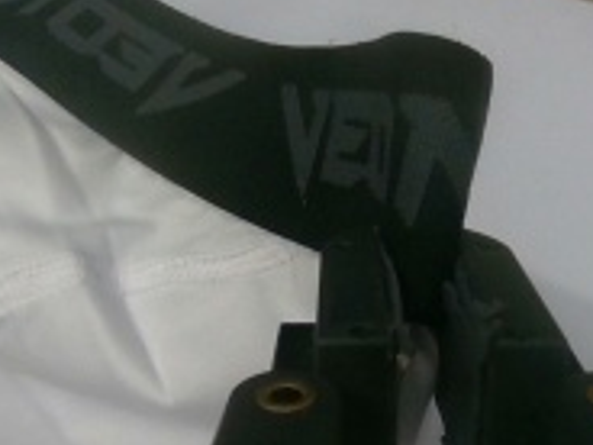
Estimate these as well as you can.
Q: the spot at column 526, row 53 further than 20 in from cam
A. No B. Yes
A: A
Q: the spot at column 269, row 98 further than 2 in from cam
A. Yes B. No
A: A
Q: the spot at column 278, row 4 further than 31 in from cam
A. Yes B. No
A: B
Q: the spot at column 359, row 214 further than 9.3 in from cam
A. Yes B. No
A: B
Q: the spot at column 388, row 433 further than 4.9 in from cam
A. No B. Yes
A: A
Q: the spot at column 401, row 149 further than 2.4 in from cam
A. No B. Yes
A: B
